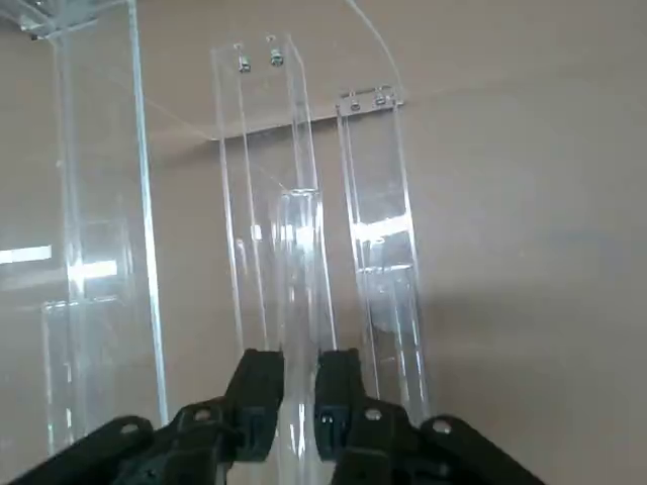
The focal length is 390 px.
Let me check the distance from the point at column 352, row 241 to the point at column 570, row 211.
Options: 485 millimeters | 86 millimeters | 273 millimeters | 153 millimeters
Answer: 153 millimeters
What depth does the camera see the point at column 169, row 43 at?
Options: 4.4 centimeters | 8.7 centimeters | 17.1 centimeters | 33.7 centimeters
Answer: 33.7 centimeters
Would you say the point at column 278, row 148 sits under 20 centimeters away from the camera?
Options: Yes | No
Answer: No
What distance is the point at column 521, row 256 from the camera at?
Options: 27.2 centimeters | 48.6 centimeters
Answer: 27.2 centimeters
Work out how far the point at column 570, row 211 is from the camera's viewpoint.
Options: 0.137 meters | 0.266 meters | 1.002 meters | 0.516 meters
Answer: 0.266 meters
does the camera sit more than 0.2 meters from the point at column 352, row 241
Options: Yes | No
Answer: Yes
